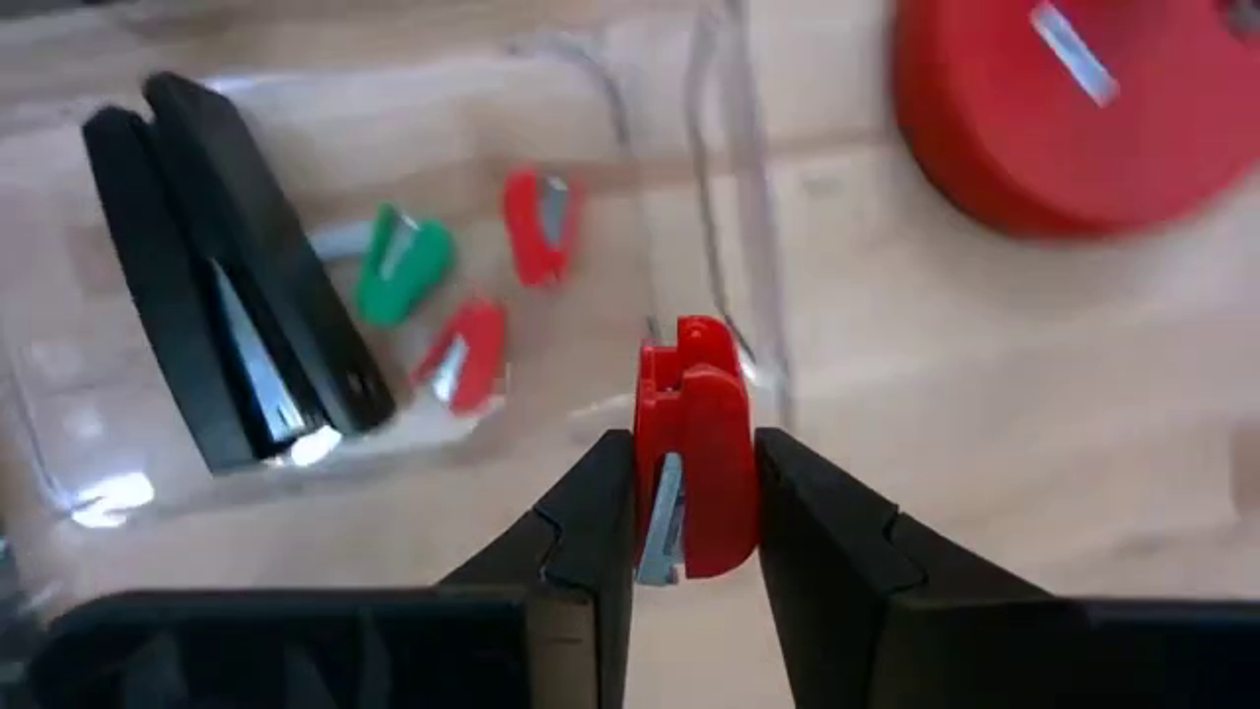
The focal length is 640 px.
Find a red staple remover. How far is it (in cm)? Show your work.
Position in the image: (701, 394)
Endpoints: (684, 316), (703, 577)
Apparent size = sqrt((703 - 684)^2 + (577 - 316)^2) = 262 px
True size: about 3.9 cm
Depth = focal length * true size / apparent size = 640 * 3.9 / 262 = 9.5 cm
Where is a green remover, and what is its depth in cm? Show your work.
Position in the image: (402, 266)
Endpoints: (384, 327), (421, 221)
Apparent size = sqrt((421 - 384)^2 + (327 - 221)^2) = 112 px
True size: about 3.7 cm
Depth = focal length * true size / apparent size = 640 * 3.7 / 112 = 21.1 cm
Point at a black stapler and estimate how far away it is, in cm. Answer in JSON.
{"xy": [217, 296], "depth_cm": 19.9}
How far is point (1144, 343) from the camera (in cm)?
25.3
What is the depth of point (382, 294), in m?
0.209
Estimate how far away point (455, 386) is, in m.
0.217
